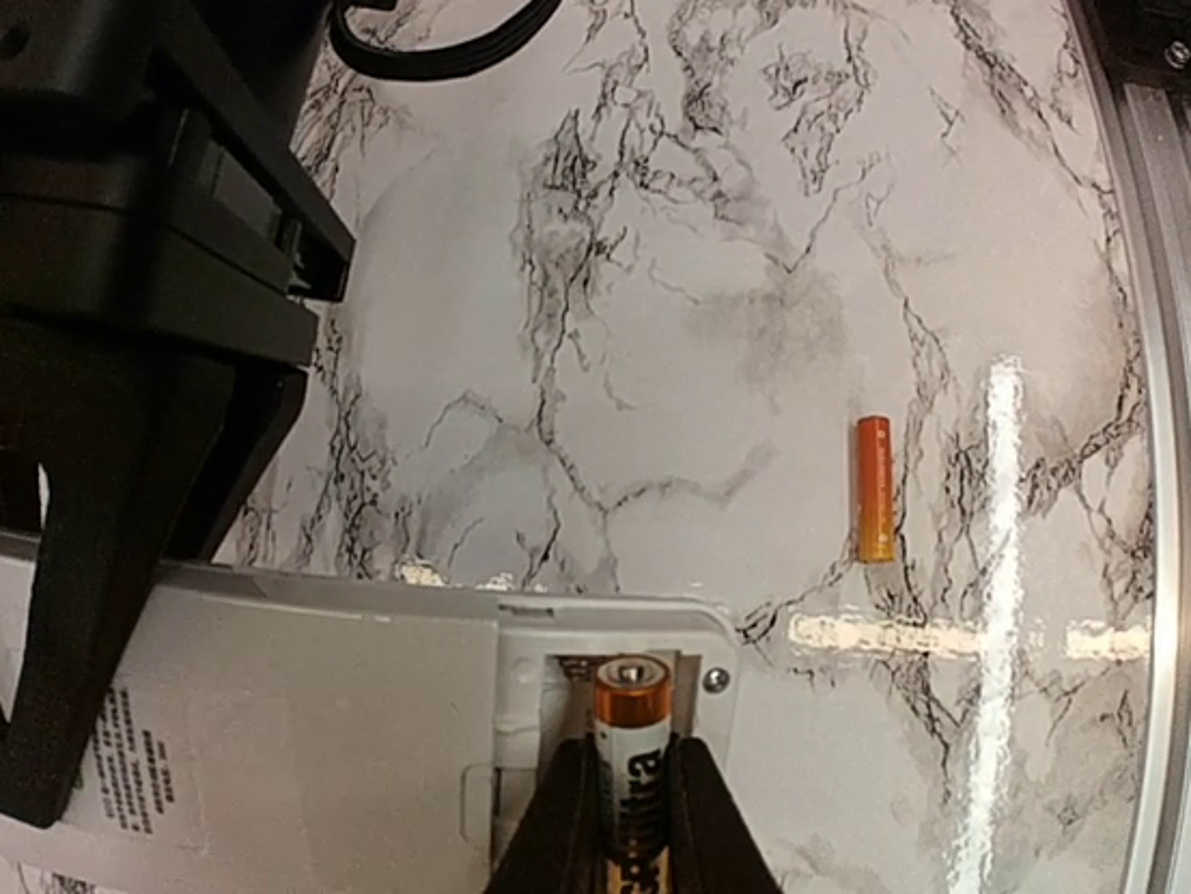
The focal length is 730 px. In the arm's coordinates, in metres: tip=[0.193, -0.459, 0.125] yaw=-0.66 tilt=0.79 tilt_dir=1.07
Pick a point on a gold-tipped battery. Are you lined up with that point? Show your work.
Gold-tipped battery: at (634, 688)
Where the gripper would land if lowered vertically: (632, 769)
Offset right in the picture ≈ 0.004 m
Offset up in the picture ≈ 0.013 m
Picture right, in the arm's axes = (cos(yaw), sin(yaw)) = (cos(-0.66), sin(-0.66)) = (0.790, -0.613)
Picture up, in the arm's axes = (-sin(yaw), cos(yaw)) = (0.613, 0.790)
Move = offset right × picture right + offset up × picture up = 0.004 × (0.790, -0.613) + 0.013 × (0.613, 0.790) = (0.011, 0.008) m
New position = tip + move = (0.193, -0.459) + (0.011, 0.008) = (0.204, -0.451) m
Distance to move = √(0.011² + 0.008²) = 0.014 m
Lined up (within 0.02 m)? 0.014 < 0.02, so yes
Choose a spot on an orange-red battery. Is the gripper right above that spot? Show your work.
Orange-red battery: at (873, 431)
Where the gripper would land if lowered vertically: (632, 769)
Offset right in the picture ≈ 0.056 m
Offset up in the picture ≈ 0.078 m
Picture right, in the arm's axes = (cos(yaw), sin(yaw)) = (cos(-0.66), sin(-0.66)) = (0.790, -0.613)
Picture up, in the arm's axes = (-sin(yaw), cos(yaw)) = (0.613, 0.790)
Move = offset right × picture right + offset up × picture up = 0.056 × (0.790, -0.613) + 0.078 × (0.613, 0.790) = (0.092, 0.027) m
New position = tip + move = (0.193, -0.459) + (0.092, 0.027) = (0.285, -0.432) m
Distance to move = √(0.092² + 0.027²) = 0.096 m
Lined up (within 0.02 m)? 0.096 ≥ 0.02, so no
